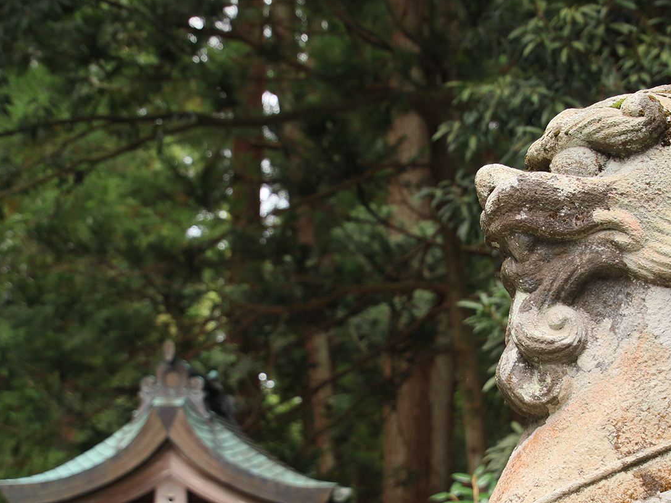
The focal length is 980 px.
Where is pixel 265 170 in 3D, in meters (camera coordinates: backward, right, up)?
(-8.56, -0.60, 0.70)

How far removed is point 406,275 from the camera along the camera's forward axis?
24.5 ft

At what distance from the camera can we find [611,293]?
6.21 feet

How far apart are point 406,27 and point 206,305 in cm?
403

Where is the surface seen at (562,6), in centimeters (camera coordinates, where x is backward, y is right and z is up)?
(-433, 101, 109)

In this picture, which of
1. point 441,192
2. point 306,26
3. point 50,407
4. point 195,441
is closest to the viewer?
point 195,441

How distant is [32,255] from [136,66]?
58.5 inches

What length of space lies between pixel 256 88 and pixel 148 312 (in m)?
2.46

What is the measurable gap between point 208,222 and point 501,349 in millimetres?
4164

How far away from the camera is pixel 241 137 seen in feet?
25.0

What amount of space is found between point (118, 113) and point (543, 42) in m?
3.34

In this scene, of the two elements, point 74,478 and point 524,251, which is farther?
point 74,478

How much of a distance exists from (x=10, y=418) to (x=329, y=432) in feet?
8.46

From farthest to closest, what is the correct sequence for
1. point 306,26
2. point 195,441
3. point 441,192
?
1. point 306,26
2. point 441,192
3. point 195,441

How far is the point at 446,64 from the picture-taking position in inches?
239

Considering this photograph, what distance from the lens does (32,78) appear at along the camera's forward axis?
303 inches

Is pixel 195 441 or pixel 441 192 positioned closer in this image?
pixel 195 441

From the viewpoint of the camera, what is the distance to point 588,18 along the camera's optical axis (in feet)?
14.3

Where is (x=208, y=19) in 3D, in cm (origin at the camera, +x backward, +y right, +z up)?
(-609, -76, 141)

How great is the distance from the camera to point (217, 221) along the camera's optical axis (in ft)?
26.9

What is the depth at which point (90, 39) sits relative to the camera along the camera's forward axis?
611 centimetres

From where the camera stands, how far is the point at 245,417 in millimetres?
6754

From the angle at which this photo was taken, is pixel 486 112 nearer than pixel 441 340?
Yes
